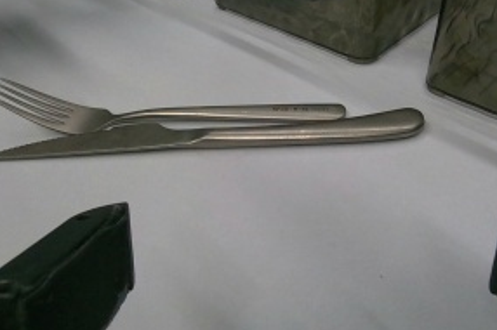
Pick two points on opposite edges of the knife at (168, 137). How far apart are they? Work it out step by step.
True size: about 21.3 cm
Edge pixels: (17, 146), (423, 122)
Size in pixels = sqrt((423 - 17)^2 + (146 - 122)^2) = 407 px
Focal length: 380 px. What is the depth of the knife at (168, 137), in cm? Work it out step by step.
Distance = focal length * true size / size in pixels = 380 * 21.3 / 407 = 19.9 cm
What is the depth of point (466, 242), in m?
0.140
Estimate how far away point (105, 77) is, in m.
0.248
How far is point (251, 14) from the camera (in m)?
0.272
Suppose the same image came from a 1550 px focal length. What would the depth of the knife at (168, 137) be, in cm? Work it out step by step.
Distance = focal length * true size / size in pixels = 1550 * 21.3 / 407 = 81.1 cm
